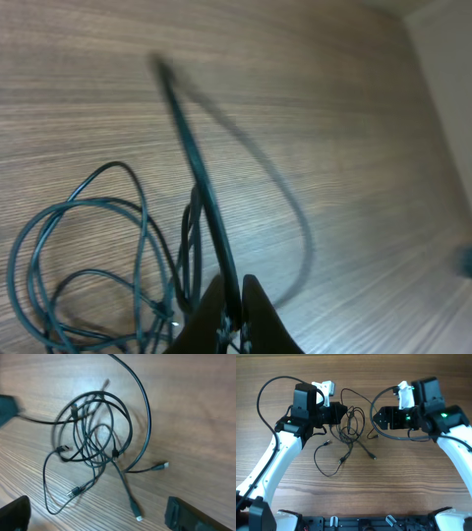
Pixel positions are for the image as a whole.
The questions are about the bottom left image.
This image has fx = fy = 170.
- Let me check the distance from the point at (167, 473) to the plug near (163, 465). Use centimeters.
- 1.5cm
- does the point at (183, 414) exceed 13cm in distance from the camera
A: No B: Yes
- B
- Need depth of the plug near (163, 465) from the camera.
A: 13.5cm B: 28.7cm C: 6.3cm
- B
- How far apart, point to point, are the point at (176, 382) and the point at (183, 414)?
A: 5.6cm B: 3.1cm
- A
